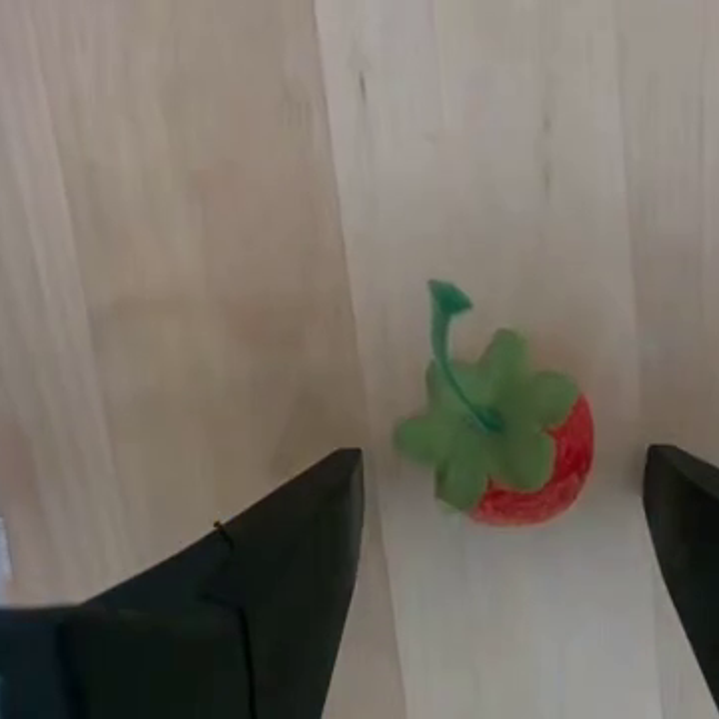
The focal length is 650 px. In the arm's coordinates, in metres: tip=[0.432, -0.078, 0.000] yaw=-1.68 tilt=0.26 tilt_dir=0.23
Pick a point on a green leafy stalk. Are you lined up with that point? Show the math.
Green leafy stalk: pixel (510, 458)
Going straight down, the gripper lands at: (502, 467)
Offset right in the image ≈ 0.001 m
Offset up in the image ≈ 0.002 m
Image right, in the arm's axes = (cos(yaw), sin(yaw)) = (cos(-1.68), sin(-1.68)) = (-0.109, -0.994)
Image up, in the arm's axes = (-sin(yaw), cos(yaw)) = (0.994, -0.109)
Move = offset right × image right + offset up × image up = 0.001 × (-0.109, -0.994) + 0.002 × (0.994, -0.109) = (0.002, -0.001) m
New position = tip + move = (0.432, -0.078) + (0.002, -0.001) = (0.434, -0.079) m
Length of the move = √(0.002² + (-0.001)²) = 0.002 m
Lined up (within 0.02 m)? 0.002 < 0.02, so yes
